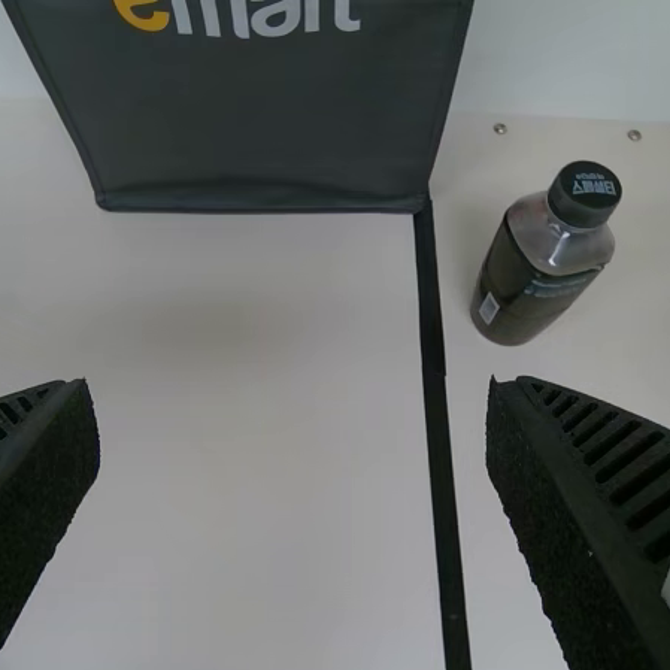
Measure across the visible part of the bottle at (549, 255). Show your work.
True size ≈ 7.2 cm
Edges: (506, 215), (584, 287)
Size in the image = sqrt((584 - 506)^2 + (287 - 215)^2) = 106 px
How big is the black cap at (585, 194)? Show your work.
True size ≈ 4.1 cm
Edges: (570, 225), (600, 164)
Size in the image = sqrt((600 - 570)^2 + (225 - 164)^2) = 68 px
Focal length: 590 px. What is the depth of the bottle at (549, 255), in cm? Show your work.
Distance = focal length * true size / size in the image = 590 * 7.2 / 106 = 40.1 cm
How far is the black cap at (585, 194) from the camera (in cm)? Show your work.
Distance = focal length * true size / size in the image = 590 * 4.1 / 68 = 35.6 cm
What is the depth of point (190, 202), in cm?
51.7
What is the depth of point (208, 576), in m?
0.40
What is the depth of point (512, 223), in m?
0.39
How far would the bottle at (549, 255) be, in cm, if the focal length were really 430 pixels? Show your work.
Distance = focal length * true size / size in the image = 430 * 7.2 / 106 = 29.2 cm
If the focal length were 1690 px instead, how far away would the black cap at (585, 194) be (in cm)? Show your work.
Distance = focal length * true size / size in the image = 1690 * 4.1 / 68 = 101.9 cm
